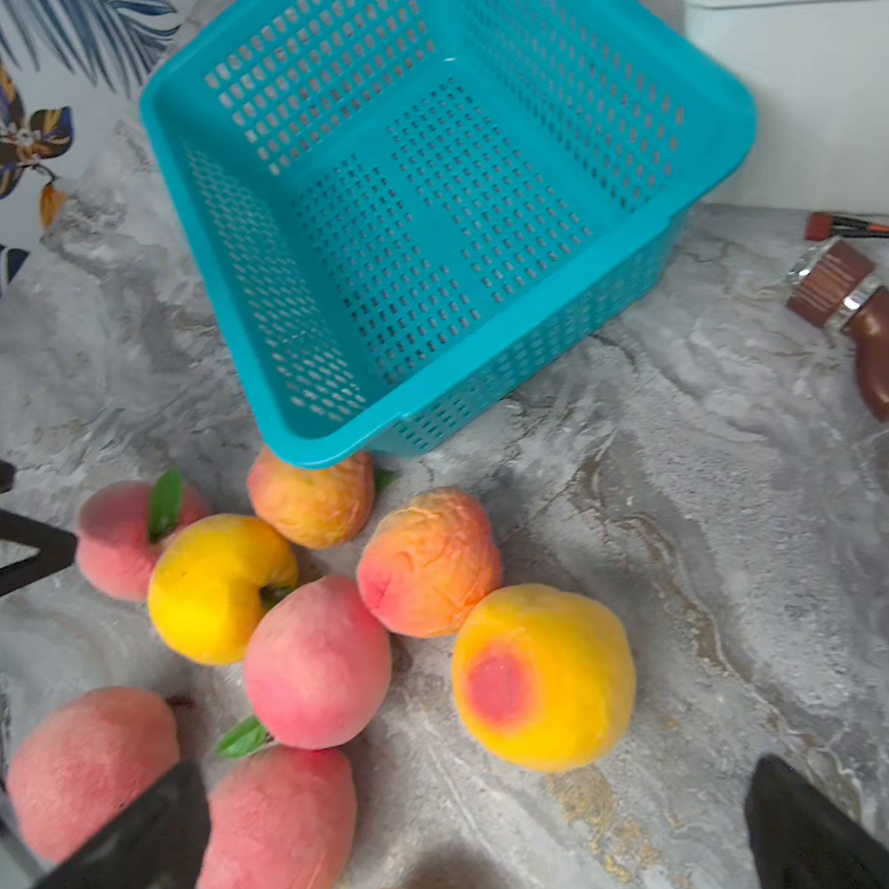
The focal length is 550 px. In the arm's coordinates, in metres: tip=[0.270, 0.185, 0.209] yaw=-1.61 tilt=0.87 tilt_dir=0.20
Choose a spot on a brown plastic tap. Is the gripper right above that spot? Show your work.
Brown plastic tap: pixel (842, 297)
Going straight down, the gripper lands at: (576, 748)
Gap right in the image ≈ 0.140 m
Gap up in the image ≈ 0.193 m
Image right, in the arm's axes = (cos(yaw), sin(yaw)) = (cos(-1.61), sin(-1.61)) = (-0.039, -0.999)
Image up, in the arm's axes = (-sin(yaw), cos(yaw)) = (0.999, -0.039)
Move = gap right * image right + gap up * image up = 0.140 * (-0.039, -0.999) + 0.193 * (0.999, -0.039) = (0.187, -0.147) m
Target = tip + move = (0.270, 0.185) + (0.187, -0.147) = (0.457, 0.038) m
Distance to move = sqrt(0.187^2 + (-0.147)^2) = 0.238 m
Lined up (within 0.02 m)? 0.238 >= 0.02, so no
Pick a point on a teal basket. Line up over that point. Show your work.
Teal basket: pixel (438, 171)
Going straight down, the gripper lands at: (576, 748)
Gap right in the image ≈ -0.092 m
Gap up in the image ≈ 0.372 m
Image right, in the arm's axes = (cos(yaw), sin(yaw)) = (cos(-1.61), sin(-1.61)) = (-0.039, -0.999)
Image up, in the arm's axes = (-sin(yaw), cos(yaw)) = (0.999, -0.039)
Move = gap right * image right + gap up * image up = -0.092 * (-0.039, -0.999) + 0.372 * (0.999, -0.039) = (0.375, 0.077) m
Target = tip + move = (0.270, 0.185) + (0.375, 0.077) = (0.645, 0.262) m
Distance to move = sqrt(0.375^2 + 0.077^2) = 0.383 m
Lined up before moving (within 0.02 m)? 0.383 >= 0.02, so no
